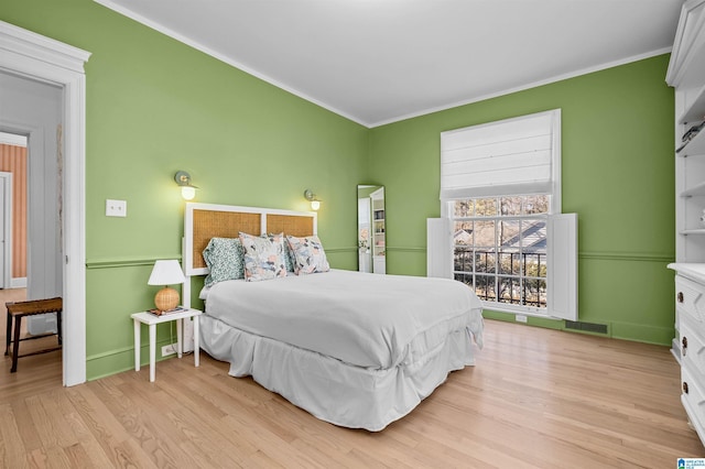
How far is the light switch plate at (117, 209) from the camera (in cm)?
253.9
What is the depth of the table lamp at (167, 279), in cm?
254.3
